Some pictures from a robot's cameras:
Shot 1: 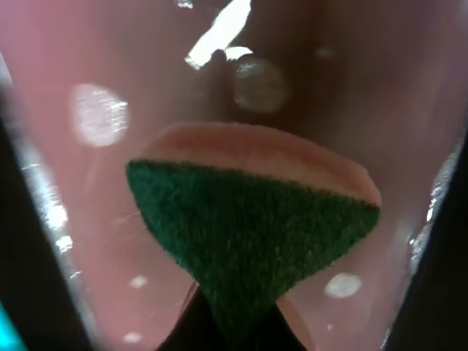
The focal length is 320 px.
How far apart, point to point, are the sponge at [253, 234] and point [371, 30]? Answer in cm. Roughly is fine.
8 cm
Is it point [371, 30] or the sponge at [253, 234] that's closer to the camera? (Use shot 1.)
the sponge at [253, 234]
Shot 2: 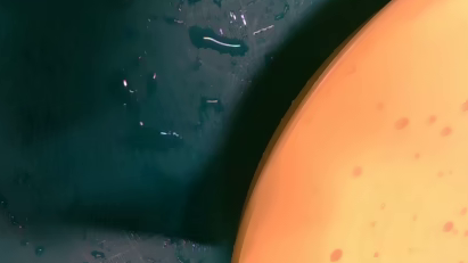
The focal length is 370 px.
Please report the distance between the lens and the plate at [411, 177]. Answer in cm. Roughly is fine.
11 cm
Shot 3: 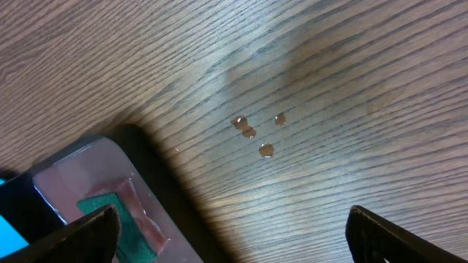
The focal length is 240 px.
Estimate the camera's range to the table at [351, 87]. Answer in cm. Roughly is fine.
18 cm
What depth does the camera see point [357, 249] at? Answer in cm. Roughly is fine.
9 cm
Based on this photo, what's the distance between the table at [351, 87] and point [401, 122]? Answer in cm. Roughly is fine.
5 cm
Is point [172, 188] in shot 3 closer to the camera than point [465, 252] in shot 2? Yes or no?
no
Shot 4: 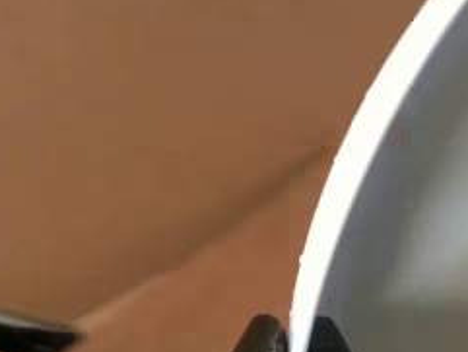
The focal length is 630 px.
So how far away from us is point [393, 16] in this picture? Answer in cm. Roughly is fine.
51 cm
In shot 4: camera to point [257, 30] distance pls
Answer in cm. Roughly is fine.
52 cm
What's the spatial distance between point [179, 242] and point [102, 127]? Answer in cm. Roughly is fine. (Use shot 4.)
21 cm
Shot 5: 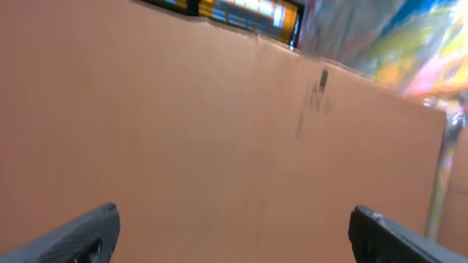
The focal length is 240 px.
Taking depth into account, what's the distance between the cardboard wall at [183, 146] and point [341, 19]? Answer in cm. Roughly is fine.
117 cm
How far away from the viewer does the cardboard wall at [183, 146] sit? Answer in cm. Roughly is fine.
63 cm
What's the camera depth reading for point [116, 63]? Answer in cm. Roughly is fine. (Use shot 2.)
8 cm
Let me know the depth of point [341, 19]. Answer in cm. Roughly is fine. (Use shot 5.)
128 cm
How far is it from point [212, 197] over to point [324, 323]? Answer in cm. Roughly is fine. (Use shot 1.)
14 cm
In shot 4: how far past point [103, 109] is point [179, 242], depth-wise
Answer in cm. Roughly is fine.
17 cm
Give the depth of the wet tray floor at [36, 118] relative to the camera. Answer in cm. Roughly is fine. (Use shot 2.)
8 cm
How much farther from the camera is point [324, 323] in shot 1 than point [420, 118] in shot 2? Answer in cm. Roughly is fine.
7 cm
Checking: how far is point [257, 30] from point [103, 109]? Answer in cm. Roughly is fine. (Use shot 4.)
17 cm
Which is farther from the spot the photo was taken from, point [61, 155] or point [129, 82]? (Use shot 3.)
point [61, 155]
